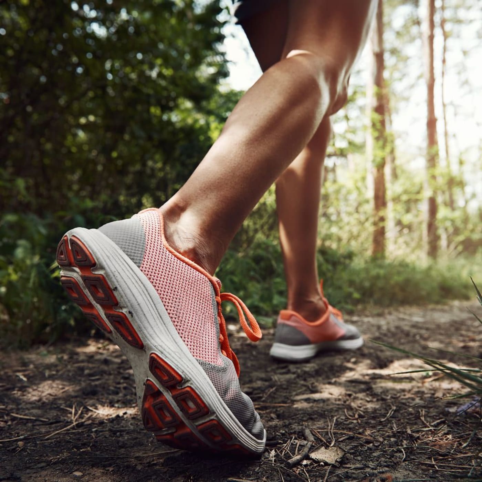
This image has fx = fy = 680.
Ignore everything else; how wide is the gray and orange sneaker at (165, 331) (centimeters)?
10.7
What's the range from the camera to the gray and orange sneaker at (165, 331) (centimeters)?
60.8
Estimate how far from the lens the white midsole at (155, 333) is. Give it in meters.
0.603
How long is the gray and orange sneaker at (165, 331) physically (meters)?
0.242
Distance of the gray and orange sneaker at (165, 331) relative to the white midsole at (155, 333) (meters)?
0.010
